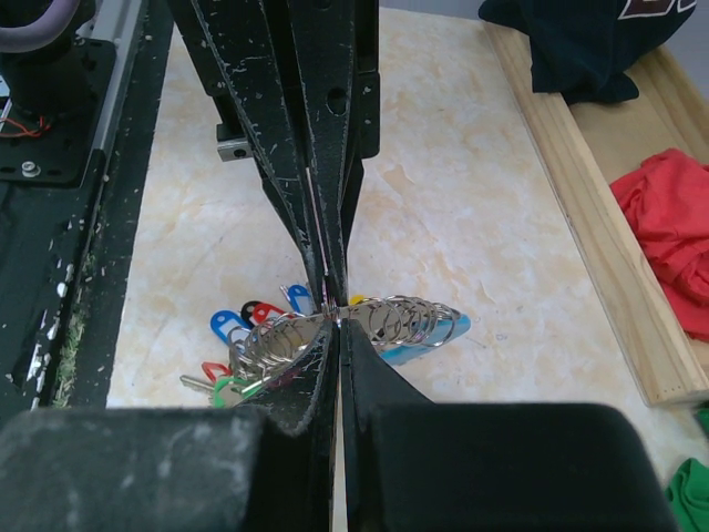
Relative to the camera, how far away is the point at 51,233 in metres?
0.347

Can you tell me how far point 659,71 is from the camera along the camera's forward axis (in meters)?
0.598

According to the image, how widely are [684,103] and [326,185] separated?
24.91 inches

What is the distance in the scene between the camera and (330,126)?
0.154m

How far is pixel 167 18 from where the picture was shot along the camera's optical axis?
0.517 meters

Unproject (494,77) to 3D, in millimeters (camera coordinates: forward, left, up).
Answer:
(578, -188, 258)

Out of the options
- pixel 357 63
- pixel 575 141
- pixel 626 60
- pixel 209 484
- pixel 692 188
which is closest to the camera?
pixel 209 484

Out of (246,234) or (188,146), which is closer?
(246,234)

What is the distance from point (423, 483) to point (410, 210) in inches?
16.22

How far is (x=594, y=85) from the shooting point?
483 millimetres

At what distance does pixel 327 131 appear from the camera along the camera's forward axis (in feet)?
0.506

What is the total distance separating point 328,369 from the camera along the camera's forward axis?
0.328ft

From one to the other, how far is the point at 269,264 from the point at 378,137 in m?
0.195

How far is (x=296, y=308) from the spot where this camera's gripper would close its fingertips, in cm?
20.4

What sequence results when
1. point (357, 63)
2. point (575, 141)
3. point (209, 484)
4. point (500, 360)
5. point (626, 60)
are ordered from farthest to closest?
point (626, 60) → point (575, 141) → point (500, 360) → point (357, 63) → point (209, 484)

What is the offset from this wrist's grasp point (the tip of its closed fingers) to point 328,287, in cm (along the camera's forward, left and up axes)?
(2.5, 0.7, 1.3)

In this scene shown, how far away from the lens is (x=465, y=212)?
1.460 ft

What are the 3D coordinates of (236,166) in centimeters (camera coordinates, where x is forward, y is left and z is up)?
(42.0, 11.4, 10.0)

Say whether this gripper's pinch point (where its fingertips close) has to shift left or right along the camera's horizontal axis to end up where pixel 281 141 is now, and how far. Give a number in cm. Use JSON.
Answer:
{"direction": "left", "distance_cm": 2.2}

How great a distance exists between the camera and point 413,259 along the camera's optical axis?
0.403 m

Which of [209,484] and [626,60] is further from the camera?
[626,60]

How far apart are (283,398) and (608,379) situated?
1.265 feet

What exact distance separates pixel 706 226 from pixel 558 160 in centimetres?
15.3

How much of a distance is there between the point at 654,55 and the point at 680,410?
0.503 meters

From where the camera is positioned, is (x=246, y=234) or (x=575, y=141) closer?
(x=246, y=234)

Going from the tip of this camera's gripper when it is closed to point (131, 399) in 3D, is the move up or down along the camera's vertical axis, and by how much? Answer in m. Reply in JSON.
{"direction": "down", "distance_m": 0.070}

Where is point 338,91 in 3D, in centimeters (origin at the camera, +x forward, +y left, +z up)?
(15.0, 0.6, 6.2)
